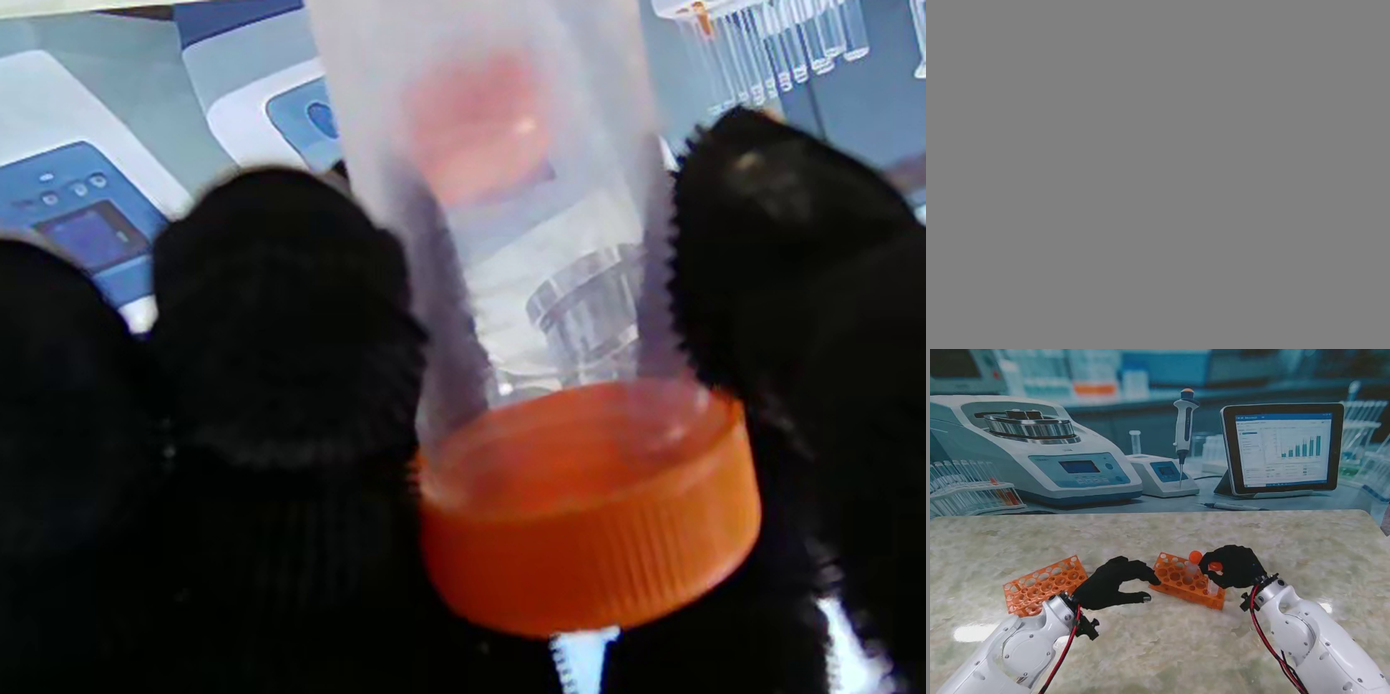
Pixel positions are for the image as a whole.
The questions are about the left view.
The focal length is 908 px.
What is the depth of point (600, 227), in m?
0.100
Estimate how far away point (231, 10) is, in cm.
60.1
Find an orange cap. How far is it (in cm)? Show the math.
Location: (586, 512)
Edge pixels: (422, 537), (756, 482)
Size in the image = sqrt((756 - 422)^2 + (537 - 482)^2) = 338 px
True size: about 3.6 cm
Depth = focal length * true size / size in the image = 908 * 3.6 / 338 = 9.7 cm
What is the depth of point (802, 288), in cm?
7.7
